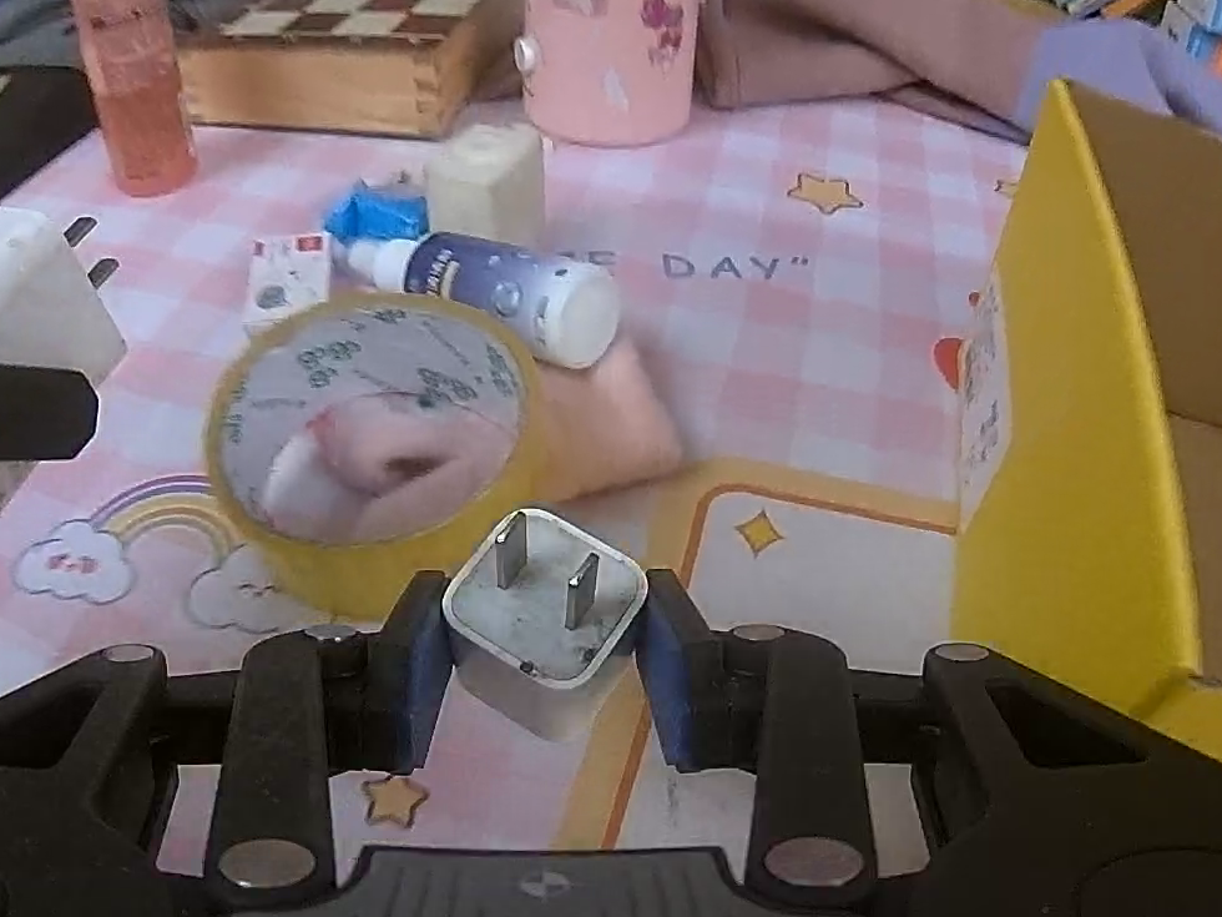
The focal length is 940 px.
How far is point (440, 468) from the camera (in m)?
0.268
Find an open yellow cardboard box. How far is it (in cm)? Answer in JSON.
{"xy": [1069, 414], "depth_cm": 19.0}
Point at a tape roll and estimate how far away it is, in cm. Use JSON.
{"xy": [370, 441], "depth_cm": 27.7}
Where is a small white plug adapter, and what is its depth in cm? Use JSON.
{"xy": [546, 626], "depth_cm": 12.9}
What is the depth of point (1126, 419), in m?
0.154
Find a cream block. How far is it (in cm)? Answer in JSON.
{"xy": [489, 177], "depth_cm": 32.9}
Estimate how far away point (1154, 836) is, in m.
0.052
